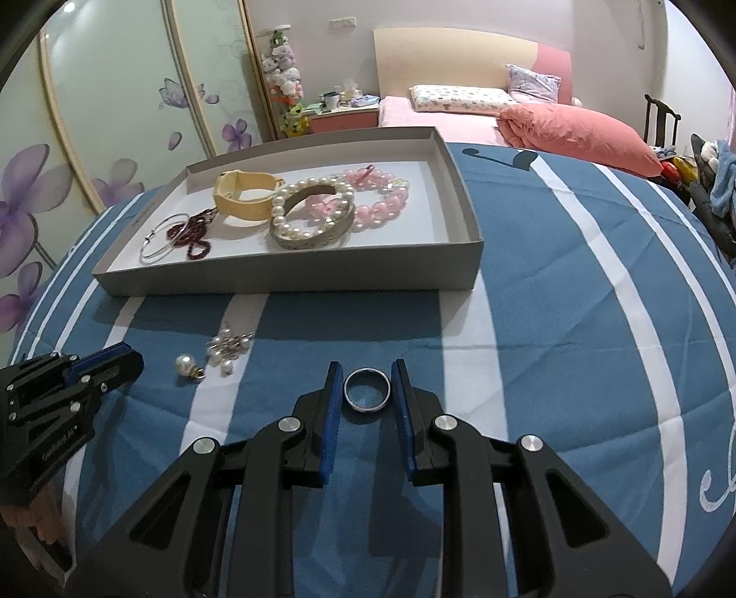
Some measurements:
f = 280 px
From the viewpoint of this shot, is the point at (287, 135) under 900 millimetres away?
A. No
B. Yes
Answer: A.
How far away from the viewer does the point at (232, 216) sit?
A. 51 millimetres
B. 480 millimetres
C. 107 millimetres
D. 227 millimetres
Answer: D.
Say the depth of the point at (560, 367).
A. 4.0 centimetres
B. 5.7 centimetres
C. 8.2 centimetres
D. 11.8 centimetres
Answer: D.
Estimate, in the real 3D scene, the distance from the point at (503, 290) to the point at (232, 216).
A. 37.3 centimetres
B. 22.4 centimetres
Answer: B.
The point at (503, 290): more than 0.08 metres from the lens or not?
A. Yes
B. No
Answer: A.
